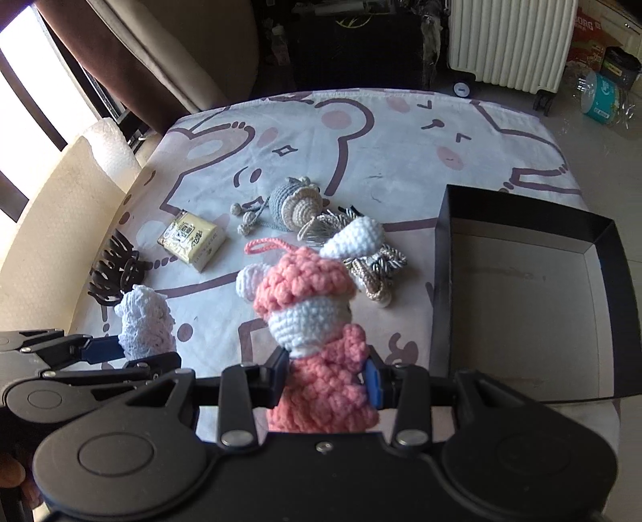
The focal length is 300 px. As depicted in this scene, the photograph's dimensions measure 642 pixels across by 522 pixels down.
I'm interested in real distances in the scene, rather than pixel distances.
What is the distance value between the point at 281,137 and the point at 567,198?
0.410m

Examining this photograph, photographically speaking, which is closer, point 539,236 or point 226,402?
point 226,402

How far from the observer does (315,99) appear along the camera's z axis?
0.426 m

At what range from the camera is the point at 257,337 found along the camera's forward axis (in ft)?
0.888

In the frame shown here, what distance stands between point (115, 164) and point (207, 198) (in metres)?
0.245

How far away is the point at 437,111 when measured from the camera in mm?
379

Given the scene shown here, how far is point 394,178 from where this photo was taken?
0.332m

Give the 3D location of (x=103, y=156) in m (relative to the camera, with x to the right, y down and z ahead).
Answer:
(-0.385, -0.210, 0.375)

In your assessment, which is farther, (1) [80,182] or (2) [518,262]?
(1) [80,182]

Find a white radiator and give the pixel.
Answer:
[509, 40]

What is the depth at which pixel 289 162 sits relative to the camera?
14.59 inches

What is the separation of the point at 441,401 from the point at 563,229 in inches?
10.55

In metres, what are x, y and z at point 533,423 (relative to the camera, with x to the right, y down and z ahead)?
(0.049, 0.034, 0.052)

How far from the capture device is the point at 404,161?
0.343 meters

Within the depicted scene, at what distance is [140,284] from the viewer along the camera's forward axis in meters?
0.330

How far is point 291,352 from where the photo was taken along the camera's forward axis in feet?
0.407

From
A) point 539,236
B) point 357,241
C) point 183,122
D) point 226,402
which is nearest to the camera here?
point 226,402

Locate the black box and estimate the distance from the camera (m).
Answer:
(521, 301), 0.243 m

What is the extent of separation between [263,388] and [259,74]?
957 millimetres

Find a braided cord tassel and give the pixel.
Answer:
(373, 261)
